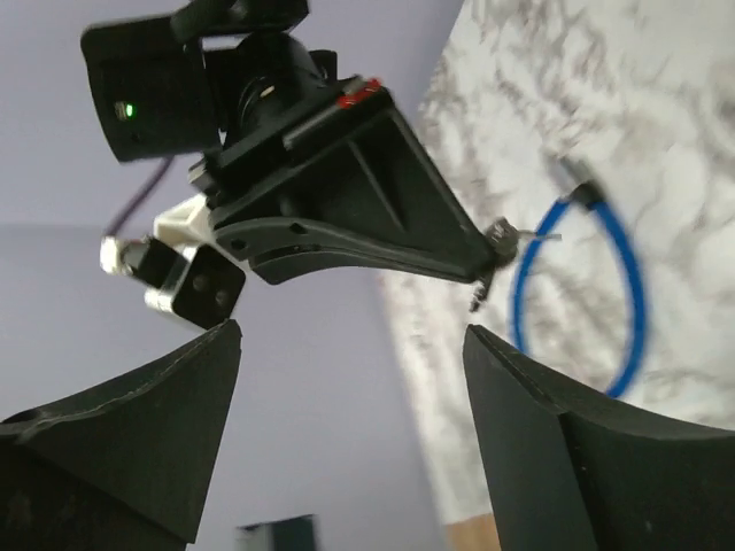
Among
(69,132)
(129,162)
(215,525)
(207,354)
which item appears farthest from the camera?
(69,132)

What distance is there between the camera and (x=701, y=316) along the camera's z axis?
13.45 inches

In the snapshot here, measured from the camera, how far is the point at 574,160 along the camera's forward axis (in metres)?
0.46

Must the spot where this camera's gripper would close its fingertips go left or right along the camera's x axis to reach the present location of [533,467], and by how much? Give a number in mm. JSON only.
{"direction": "right", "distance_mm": 38}

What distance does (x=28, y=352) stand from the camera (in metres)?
0.73

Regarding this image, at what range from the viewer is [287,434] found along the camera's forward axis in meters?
0.75

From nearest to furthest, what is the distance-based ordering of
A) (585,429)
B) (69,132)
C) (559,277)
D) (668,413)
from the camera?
(585,429) → (668,413) → (559,277) → (69,132)

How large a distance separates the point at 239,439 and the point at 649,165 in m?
0.67

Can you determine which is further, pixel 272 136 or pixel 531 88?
pixel 531 88

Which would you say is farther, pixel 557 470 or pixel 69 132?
pixel 69 132

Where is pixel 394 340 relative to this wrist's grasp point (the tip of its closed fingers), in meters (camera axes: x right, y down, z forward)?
(0.055, 0.102, 0.766)

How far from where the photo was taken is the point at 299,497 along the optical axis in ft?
2.29

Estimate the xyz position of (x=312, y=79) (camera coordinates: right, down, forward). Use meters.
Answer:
(-0.031, -0.109, 0.242)

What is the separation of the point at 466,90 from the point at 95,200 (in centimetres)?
69.1

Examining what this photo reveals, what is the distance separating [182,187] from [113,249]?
0.69 m

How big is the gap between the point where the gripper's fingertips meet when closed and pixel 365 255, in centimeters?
5.3

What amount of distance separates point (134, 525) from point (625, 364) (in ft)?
1.38

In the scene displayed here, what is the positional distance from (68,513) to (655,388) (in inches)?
16.85

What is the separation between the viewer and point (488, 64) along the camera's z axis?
596 mm

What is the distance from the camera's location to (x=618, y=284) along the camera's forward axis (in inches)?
16.19

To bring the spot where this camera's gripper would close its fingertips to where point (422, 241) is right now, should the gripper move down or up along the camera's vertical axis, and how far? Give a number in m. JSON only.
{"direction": "up", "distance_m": 0.034}

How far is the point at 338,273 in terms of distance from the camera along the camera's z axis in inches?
38.81

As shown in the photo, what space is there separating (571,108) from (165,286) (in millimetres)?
428

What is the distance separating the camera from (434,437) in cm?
75.7

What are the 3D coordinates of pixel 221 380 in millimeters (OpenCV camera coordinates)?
(-43, 29, 129)

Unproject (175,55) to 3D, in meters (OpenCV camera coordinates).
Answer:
(-0.102, -0.118, 0.233)

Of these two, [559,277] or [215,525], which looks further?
[215,525]
